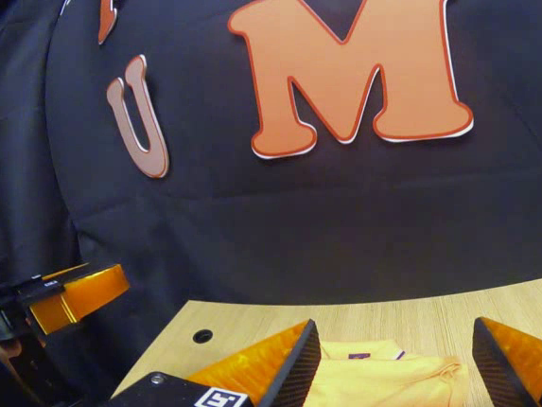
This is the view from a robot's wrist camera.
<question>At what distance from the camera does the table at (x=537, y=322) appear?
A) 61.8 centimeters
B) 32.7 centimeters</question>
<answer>B</answer>
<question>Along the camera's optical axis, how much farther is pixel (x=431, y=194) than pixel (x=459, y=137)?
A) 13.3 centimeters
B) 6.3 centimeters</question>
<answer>B</answer>
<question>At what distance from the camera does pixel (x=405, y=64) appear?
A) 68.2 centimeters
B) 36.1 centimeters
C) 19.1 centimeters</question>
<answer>B</answer>
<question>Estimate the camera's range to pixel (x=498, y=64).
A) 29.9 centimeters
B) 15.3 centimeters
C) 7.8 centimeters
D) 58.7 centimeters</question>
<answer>A</answer>
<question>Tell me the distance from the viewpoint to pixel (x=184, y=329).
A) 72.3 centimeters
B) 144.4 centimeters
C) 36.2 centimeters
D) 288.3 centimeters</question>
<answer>A</answer>
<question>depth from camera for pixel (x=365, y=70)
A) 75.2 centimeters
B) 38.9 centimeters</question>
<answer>B</answer>
